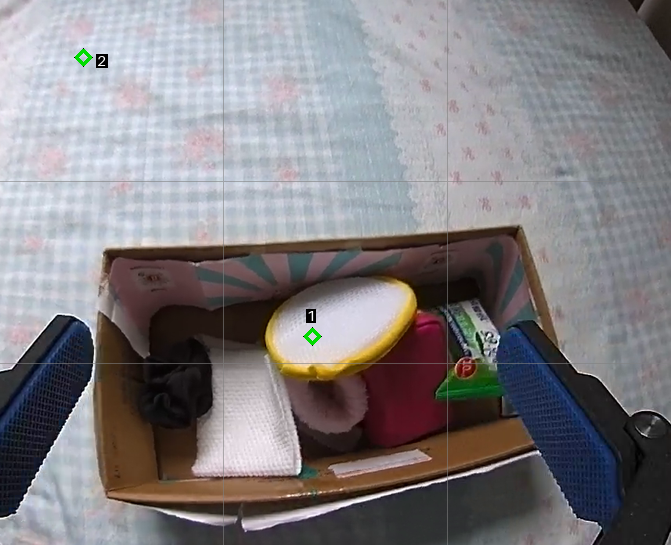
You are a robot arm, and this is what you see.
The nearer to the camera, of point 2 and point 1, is point 1.
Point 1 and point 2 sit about 453 millimetres from each other.
